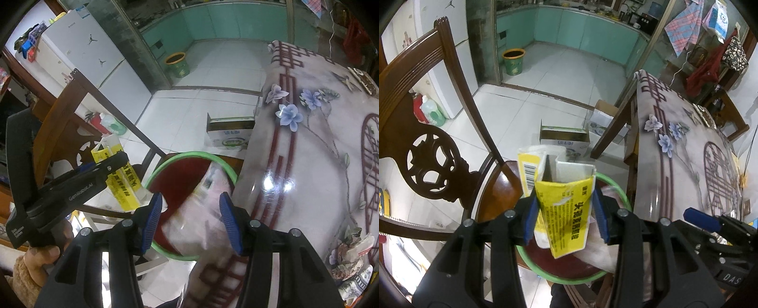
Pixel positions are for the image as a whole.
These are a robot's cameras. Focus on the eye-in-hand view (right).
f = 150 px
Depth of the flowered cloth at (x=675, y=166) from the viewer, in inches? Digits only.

10.8

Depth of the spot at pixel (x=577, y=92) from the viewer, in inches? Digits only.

57.8

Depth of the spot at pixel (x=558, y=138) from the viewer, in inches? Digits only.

37.1

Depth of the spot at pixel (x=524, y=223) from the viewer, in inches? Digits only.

2.8

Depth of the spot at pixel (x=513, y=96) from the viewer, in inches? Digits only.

50.6

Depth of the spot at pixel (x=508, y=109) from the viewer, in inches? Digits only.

47.2

